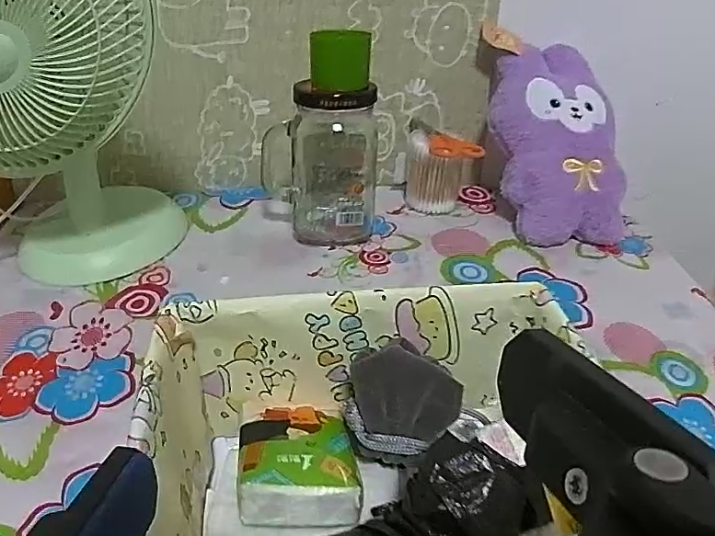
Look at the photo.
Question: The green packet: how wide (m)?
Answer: 0.052 m

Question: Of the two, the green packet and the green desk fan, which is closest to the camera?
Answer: the green packet

